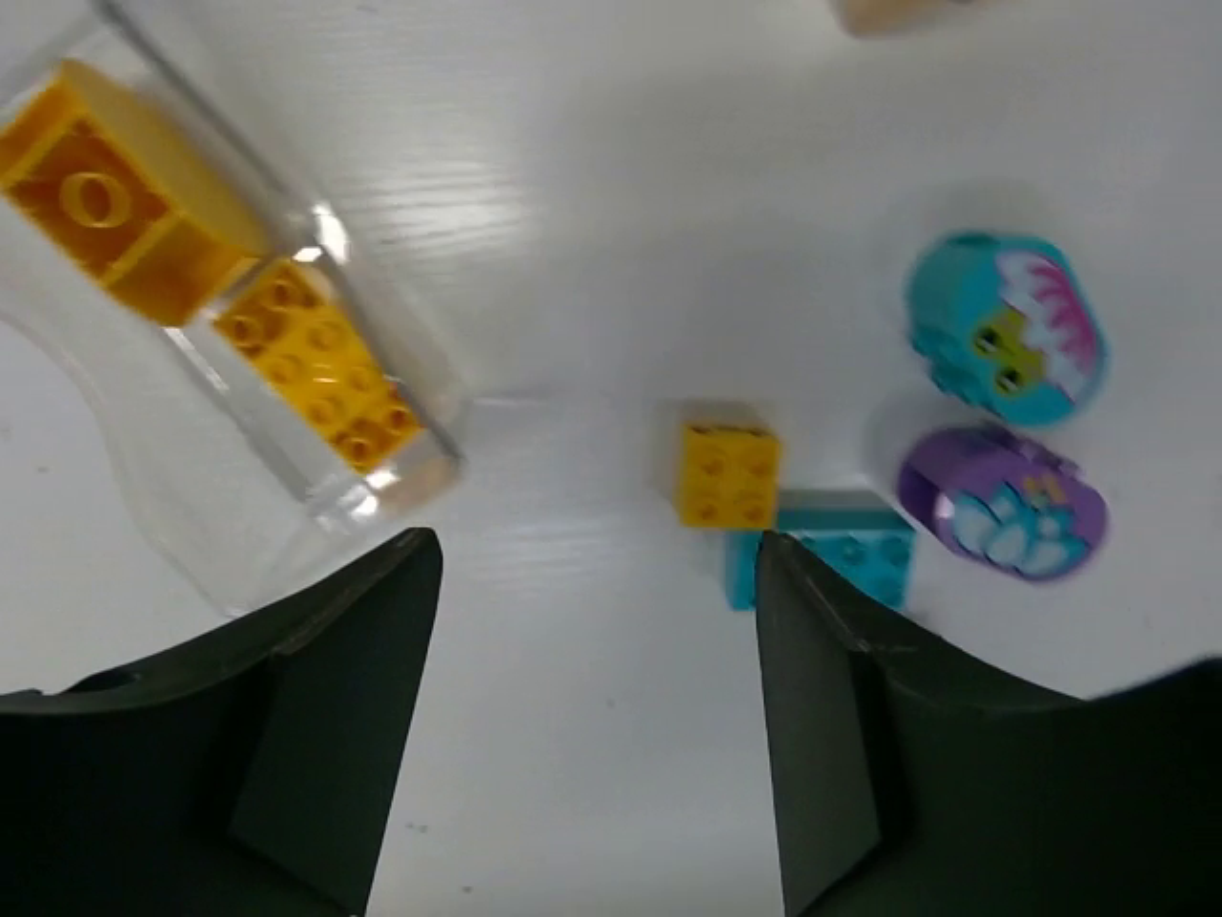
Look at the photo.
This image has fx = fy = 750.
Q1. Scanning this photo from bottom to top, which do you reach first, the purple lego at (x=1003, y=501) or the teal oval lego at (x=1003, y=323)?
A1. the purple lego

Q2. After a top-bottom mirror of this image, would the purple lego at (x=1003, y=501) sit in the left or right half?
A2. right

